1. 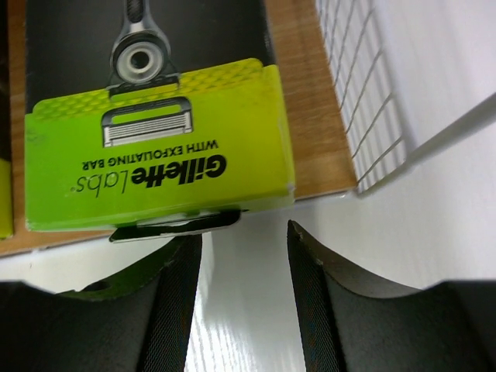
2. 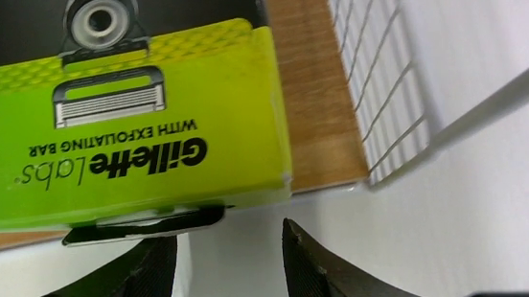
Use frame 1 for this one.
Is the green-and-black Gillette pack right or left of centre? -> left
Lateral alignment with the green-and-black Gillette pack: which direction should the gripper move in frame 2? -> left
